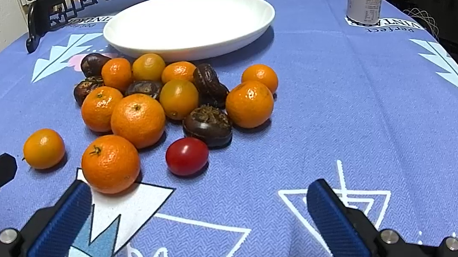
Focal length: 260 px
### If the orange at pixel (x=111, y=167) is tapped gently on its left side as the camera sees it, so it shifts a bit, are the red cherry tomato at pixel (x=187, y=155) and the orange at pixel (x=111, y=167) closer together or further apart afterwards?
closer together

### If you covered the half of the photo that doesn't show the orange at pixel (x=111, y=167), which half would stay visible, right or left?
left

